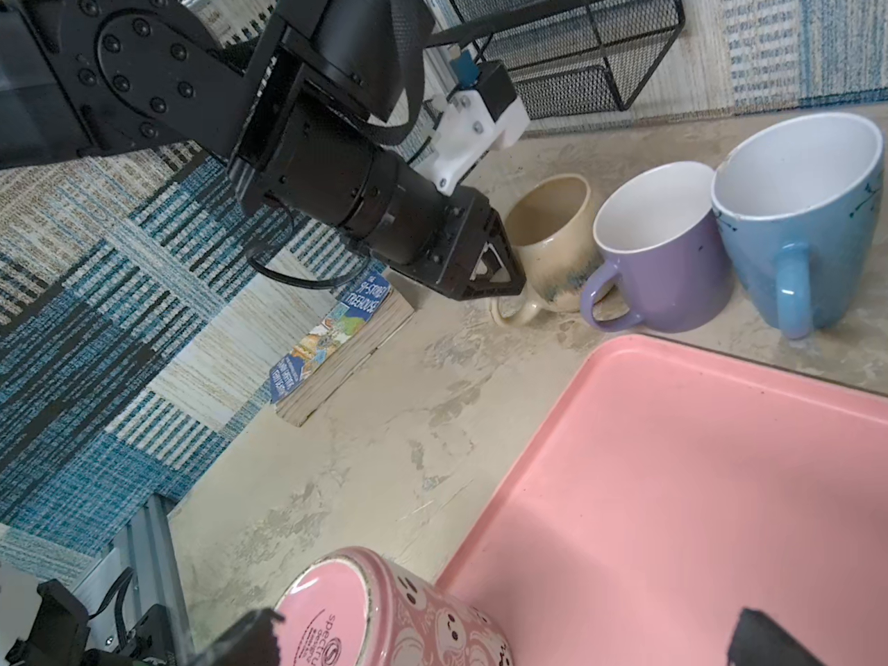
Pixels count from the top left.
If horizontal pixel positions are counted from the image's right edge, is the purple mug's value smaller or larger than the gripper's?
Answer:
Smaller.
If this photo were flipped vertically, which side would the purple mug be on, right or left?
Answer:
Right.
